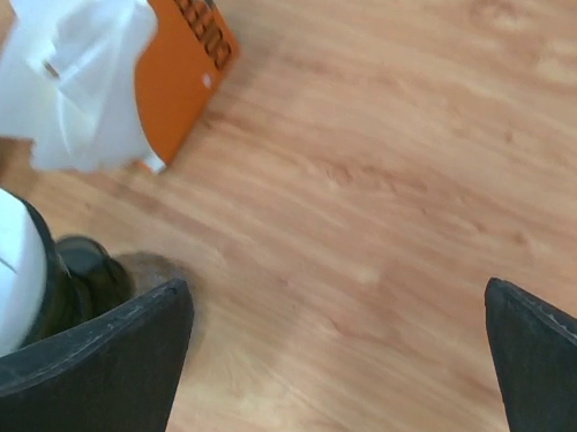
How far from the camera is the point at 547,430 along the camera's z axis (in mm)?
97

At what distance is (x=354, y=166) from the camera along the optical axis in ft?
1.333

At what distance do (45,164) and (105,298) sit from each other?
0.154 metres

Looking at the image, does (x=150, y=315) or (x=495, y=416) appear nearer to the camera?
(x=150, y=315)

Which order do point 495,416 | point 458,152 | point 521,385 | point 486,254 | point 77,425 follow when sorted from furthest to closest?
point 458,152 > point 486,254 > point 495,416 > point 521,385 > point 77,425

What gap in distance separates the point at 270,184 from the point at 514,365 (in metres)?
0.319

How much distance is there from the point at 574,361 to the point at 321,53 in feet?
1.325

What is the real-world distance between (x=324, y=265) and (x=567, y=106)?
23.1 centimetres

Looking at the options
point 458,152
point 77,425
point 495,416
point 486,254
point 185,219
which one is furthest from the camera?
point 185,219

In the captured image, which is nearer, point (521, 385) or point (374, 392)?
point (521, 385)

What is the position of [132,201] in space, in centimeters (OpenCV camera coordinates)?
(-13.6, -1.3, 45.2)

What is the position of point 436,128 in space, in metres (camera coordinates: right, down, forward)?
(0.122, -0.072, 0.398)

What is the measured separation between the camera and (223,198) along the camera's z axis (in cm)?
42.9

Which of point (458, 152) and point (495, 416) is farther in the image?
point (458, 152)

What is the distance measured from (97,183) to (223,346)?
0.639 ft

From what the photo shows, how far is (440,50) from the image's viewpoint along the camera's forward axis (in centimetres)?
41.9

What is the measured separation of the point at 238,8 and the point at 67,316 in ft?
1.145

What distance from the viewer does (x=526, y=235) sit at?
0.353 metres

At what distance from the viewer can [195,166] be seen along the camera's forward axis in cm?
44.6

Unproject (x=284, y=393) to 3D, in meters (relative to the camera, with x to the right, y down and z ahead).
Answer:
(-0.002, 0.132, 0.365)

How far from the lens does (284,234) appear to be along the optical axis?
404 millimetres

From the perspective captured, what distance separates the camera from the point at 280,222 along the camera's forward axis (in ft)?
1.339

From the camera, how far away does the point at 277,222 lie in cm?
40.9
